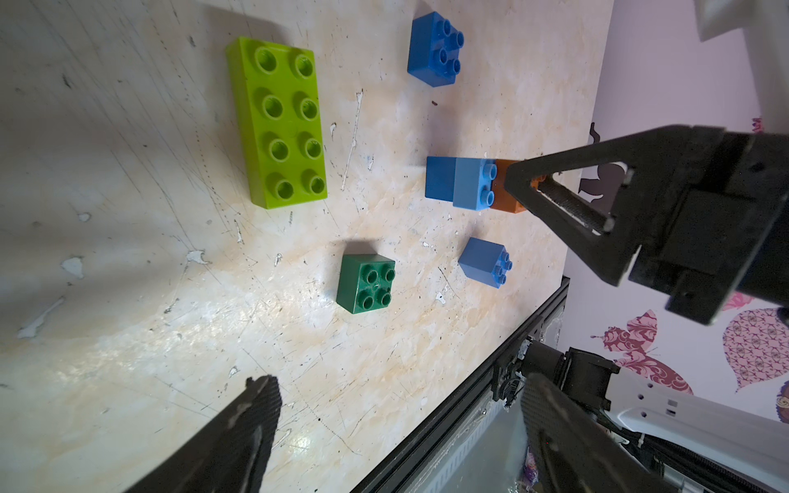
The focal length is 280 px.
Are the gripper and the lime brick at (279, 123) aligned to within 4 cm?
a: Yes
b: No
b
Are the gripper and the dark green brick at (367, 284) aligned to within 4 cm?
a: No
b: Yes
b
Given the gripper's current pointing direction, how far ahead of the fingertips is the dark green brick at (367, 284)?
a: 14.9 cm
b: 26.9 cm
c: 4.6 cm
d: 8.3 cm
d
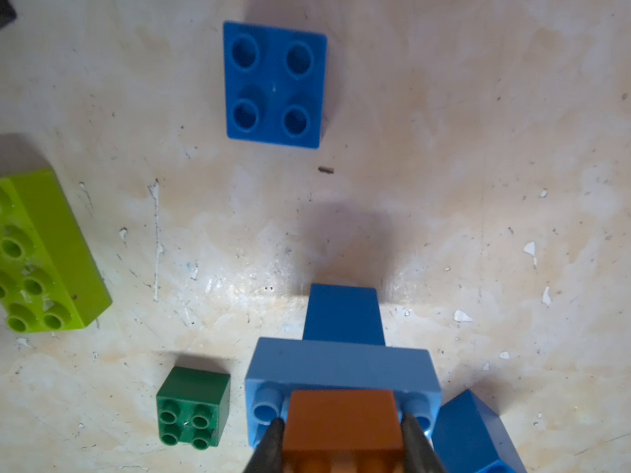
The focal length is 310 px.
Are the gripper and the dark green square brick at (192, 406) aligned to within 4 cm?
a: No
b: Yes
a
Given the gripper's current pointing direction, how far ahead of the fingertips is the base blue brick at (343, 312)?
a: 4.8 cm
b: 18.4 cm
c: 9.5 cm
a
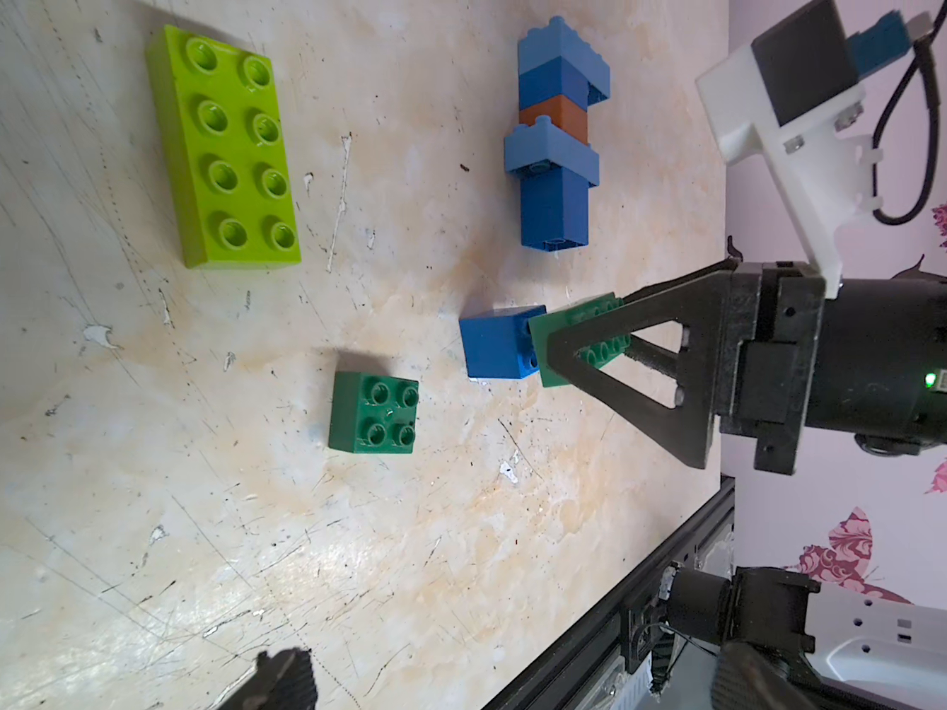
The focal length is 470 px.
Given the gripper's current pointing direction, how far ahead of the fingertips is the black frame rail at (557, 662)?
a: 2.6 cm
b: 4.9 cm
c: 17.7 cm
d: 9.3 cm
c
